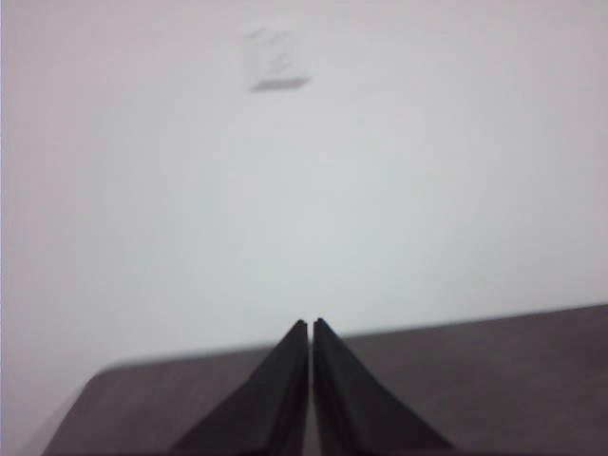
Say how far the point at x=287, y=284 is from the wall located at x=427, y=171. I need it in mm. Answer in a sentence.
The vector from the point at x=287, y=284 to the wall located at x=427, y=171 has a length of 307 mm.
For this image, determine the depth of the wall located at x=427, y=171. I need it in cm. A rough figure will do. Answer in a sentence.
The camera is separated from the wall located at x=427, y=171 by 74 cm.
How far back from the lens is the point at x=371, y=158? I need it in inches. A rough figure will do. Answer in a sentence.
Seen from the camera, the point at x=371, y=158 lies at a depth of 28 in.
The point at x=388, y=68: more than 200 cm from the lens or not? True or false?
False
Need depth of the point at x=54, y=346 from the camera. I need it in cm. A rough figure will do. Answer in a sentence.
Relative to the camera, the point at x=54, y=346 sits at a depth of 69 cm.
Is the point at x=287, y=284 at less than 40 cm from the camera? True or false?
False
